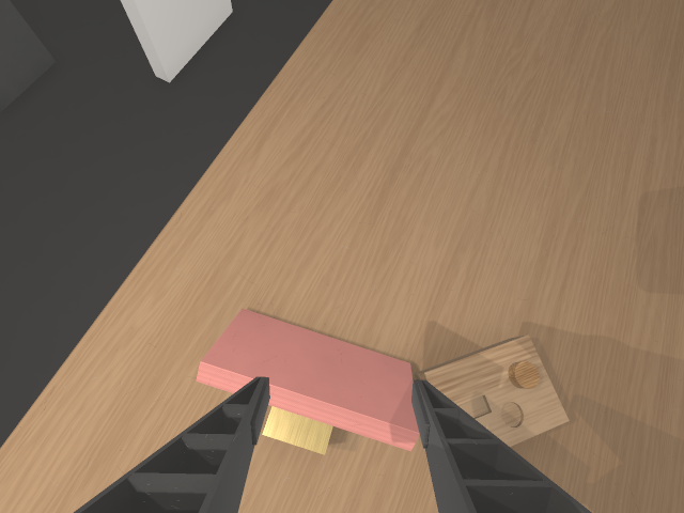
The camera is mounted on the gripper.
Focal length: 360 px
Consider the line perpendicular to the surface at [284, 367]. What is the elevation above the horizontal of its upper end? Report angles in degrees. roughly 40 deg
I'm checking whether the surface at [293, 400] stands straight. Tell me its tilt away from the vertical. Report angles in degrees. roughly 50 deg
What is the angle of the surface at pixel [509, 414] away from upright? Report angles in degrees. roughly 89 deg
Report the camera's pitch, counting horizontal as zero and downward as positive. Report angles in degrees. roughly 70 deg
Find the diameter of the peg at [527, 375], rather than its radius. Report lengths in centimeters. roughly 2 centimeters
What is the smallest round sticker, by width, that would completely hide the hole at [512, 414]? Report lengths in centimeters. roughly 2 centimeters
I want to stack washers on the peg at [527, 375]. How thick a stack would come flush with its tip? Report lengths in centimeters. roughly 1 centimeter
